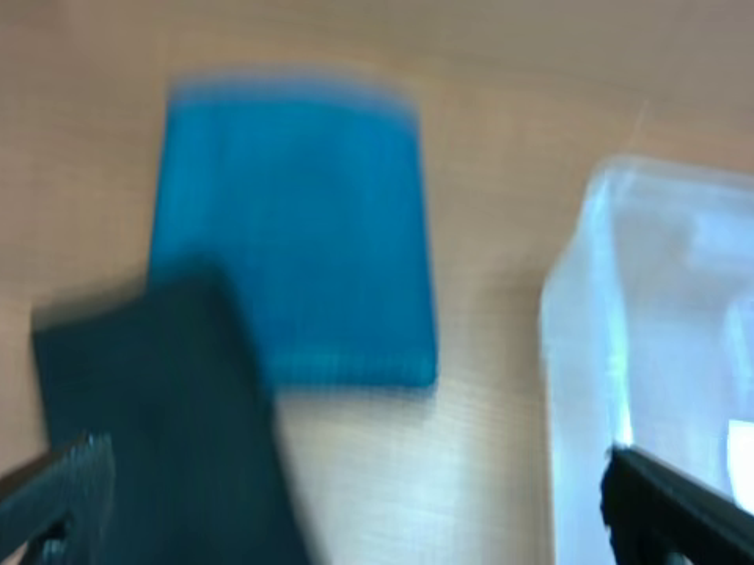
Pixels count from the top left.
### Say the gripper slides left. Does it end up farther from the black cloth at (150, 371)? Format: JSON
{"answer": false}

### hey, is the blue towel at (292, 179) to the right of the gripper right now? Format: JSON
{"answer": false}

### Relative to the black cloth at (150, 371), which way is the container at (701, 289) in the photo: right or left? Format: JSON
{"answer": "right"}

